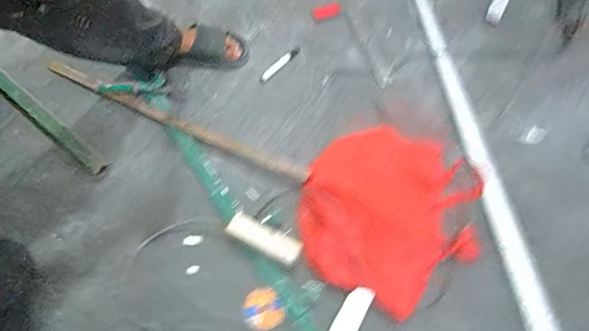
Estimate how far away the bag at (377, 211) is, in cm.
96.1
